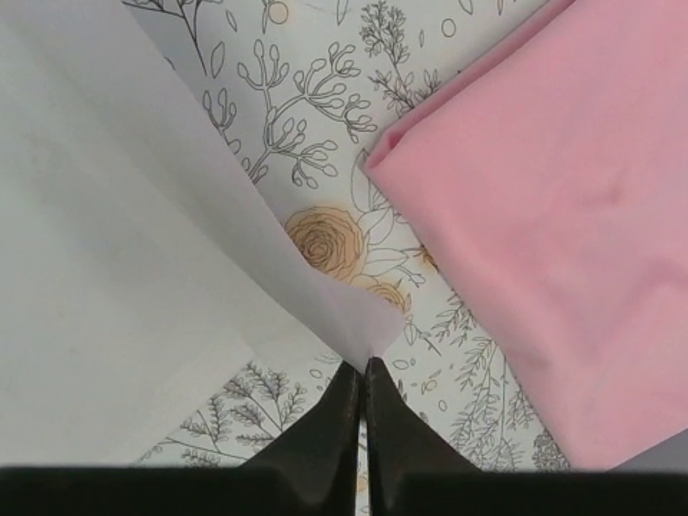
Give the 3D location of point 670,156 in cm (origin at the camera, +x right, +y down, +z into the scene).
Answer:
(14.4, -4.5, 24.4)

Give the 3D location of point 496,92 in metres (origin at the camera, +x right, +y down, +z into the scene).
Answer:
(0.056, -0.060, 0.207)

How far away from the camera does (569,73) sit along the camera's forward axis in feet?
0.698

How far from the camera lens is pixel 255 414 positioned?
25.5cm

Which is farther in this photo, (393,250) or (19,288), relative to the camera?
(393,250)

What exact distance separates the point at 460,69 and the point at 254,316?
0.128 metres

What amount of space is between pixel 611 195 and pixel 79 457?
0.834ft

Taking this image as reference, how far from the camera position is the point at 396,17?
206mm

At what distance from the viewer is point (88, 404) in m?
0.228

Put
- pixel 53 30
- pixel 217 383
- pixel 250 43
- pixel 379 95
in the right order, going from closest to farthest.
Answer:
pixel 53 30, pixel 250 43, pixel 379 95, pixel 217 383

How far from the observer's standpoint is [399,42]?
20.9 cm

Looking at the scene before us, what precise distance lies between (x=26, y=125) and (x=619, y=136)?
221 millimetres

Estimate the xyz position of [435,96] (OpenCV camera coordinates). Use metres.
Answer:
(0.035, -0.061, 0.215)

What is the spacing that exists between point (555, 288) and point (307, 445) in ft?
0.624

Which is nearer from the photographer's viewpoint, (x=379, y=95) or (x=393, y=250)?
(x=379, y=95)

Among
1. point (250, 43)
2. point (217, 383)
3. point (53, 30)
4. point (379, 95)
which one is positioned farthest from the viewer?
point (217, 383)

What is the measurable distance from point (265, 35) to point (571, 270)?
15.9 centimetres

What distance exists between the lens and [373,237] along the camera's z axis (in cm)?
23.7

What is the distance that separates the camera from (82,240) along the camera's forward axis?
0.666 ft

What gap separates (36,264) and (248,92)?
0.315 ft

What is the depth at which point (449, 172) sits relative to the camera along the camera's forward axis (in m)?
0.213

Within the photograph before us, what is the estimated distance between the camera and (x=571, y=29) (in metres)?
0.206
